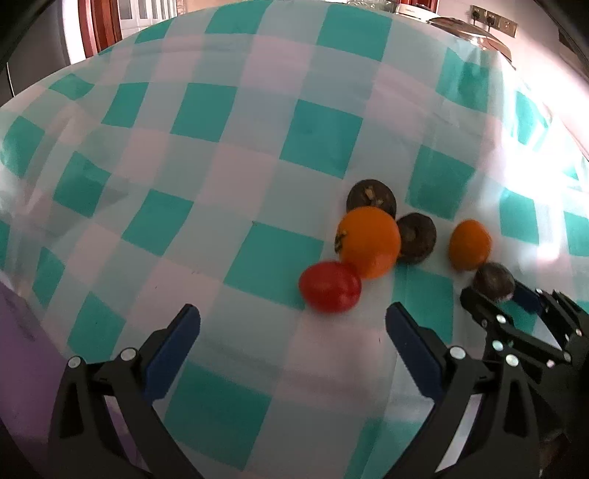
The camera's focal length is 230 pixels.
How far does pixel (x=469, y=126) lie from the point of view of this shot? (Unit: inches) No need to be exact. 5 in
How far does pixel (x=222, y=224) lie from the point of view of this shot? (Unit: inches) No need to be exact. 7 in
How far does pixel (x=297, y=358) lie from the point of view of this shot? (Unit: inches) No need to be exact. 5 in
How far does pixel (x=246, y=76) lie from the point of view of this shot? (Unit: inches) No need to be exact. 6 in
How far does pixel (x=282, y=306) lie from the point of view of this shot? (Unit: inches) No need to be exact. 6 in
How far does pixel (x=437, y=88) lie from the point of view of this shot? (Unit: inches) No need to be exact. 5 in
